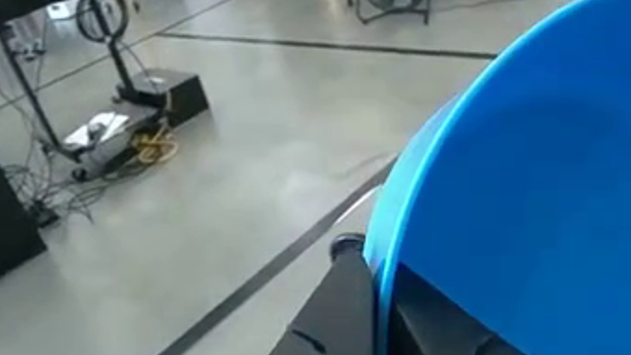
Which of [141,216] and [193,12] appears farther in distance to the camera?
[193,12]

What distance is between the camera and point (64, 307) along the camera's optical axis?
2.275 m

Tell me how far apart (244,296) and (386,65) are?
6.278 feet

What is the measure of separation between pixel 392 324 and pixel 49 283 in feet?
8.676

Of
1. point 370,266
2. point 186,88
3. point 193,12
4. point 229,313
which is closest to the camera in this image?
point 370,266

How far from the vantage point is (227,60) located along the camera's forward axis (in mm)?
4343

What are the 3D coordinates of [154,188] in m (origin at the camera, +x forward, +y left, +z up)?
(2.944, 0.781, -0.055)

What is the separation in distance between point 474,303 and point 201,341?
1881 millimetres

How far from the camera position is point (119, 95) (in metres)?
3.654

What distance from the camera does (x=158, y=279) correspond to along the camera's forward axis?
2.279 meters

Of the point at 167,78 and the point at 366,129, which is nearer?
the point at 366,129

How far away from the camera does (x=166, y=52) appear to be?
16.035 feet

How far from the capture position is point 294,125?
3147 millimetres

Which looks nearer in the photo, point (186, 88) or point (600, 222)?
point (600, 222)

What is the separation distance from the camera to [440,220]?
133 mm

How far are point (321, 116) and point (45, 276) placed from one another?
151.4 centimetres

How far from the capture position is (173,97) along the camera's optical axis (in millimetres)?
3471

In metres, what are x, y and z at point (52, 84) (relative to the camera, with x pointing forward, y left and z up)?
(4.344, 1.887, 0.667)

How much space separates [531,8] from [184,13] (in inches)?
129.47

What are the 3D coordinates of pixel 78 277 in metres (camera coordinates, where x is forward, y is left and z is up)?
(2.428, 0.951, -0.404)

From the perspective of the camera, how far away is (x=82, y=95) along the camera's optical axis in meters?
3.964

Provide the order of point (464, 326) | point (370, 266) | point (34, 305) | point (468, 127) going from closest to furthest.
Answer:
point (464, 326) < point (370, 266) < point (468, 127) < point (34, 305)

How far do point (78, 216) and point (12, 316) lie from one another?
678 millimetres
